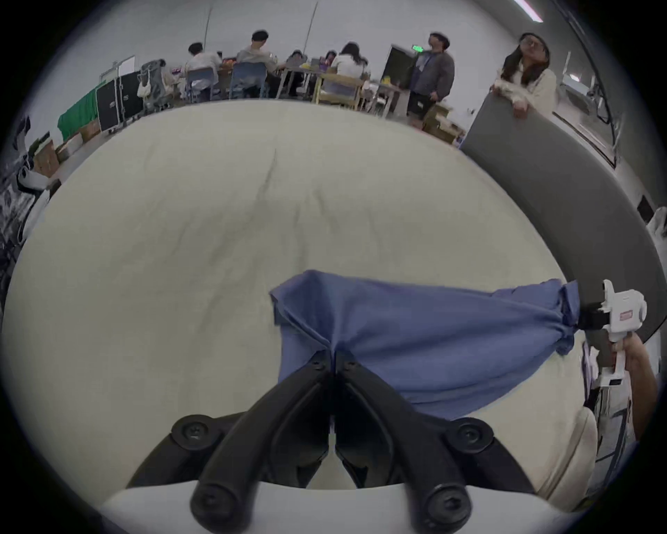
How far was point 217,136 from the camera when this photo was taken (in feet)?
1.154

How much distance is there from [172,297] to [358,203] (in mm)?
259

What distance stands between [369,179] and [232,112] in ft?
2.031

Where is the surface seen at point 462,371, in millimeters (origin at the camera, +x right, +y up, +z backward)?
(120, -96, -142)

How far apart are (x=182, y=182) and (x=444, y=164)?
0.747m

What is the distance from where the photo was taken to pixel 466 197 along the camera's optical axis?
431 mm

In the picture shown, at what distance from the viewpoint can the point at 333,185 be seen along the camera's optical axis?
29.4 cm

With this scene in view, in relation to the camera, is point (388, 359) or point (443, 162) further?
point (443, 162)

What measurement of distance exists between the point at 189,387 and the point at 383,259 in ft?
0.748

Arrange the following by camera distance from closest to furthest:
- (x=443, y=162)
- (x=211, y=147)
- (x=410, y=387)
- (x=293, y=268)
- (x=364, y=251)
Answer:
(x=410, y=387)
(x=293, y=268)
(x=364, y=251)
(x=211, y=147)
(x=443, y=162)

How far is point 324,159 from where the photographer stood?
0.347 metres

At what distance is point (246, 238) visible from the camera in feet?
0.648

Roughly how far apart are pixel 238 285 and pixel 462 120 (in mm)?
7659

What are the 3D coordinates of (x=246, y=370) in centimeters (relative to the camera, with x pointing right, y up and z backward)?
(-6.6, -7.7, -12.7)

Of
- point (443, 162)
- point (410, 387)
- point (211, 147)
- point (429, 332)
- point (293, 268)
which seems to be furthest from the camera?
point (443, 162)

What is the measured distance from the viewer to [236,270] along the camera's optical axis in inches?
6.84

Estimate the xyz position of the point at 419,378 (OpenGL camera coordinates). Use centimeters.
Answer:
(7.1, -9.1, -13.8)

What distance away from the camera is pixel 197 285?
0.507 feet

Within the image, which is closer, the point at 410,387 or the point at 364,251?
the point at 410,387

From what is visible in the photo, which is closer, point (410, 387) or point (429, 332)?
point (410, 387)

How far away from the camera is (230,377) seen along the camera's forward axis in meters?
0.120

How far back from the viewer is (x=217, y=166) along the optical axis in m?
0.271

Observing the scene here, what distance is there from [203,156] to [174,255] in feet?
0.810
